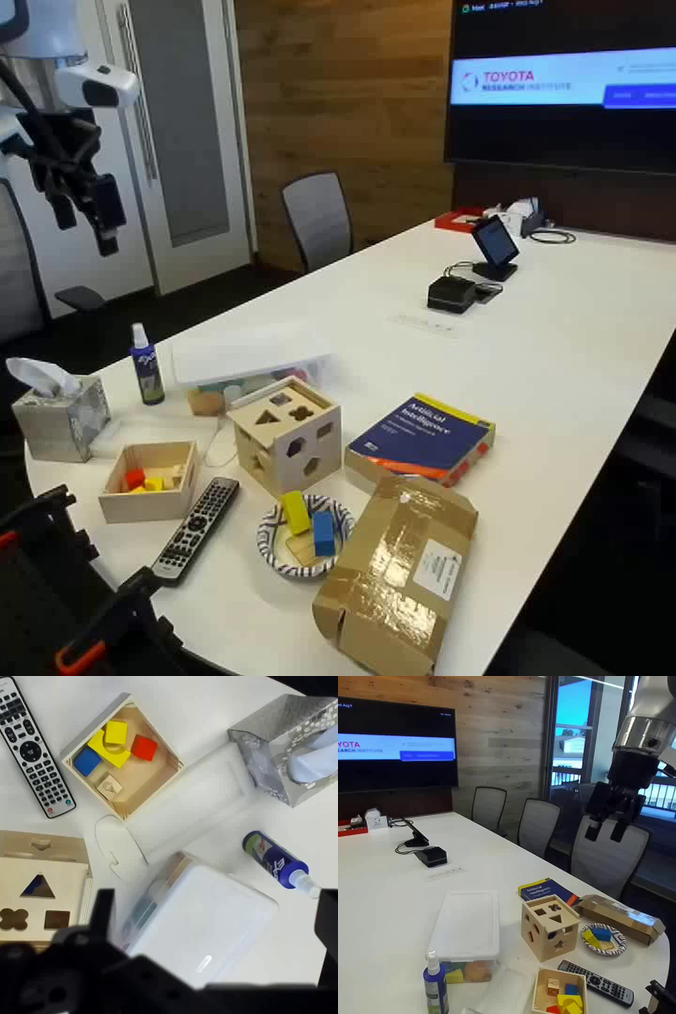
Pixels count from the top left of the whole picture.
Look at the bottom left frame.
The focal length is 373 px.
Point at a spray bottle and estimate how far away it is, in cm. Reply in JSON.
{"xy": [274, 859], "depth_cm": 62.5}
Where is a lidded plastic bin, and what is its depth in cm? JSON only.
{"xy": [208, 914], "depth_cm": 63.7}
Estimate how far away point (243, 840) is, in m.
0.718
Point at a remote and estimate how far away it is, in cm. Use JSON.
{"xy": [27, 747], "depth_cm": 53.6}
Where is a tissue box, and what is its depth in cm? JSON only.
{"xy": [256, 732], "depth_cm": 54.5}
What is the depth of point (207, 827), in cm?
68.8
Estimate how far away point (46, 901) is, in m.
0.533
